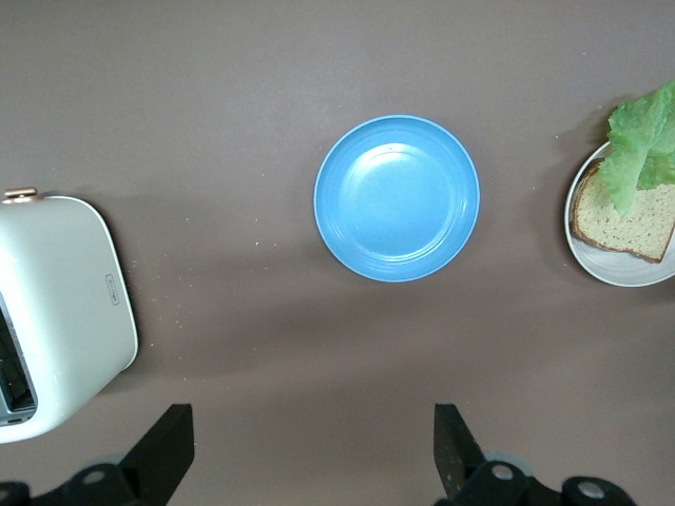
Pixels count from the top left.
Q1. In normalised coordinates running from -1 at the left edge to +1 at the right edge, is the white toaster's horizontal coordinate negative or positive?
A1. Negative

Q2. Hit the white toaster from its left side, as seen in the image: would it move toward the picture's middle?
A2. Yes

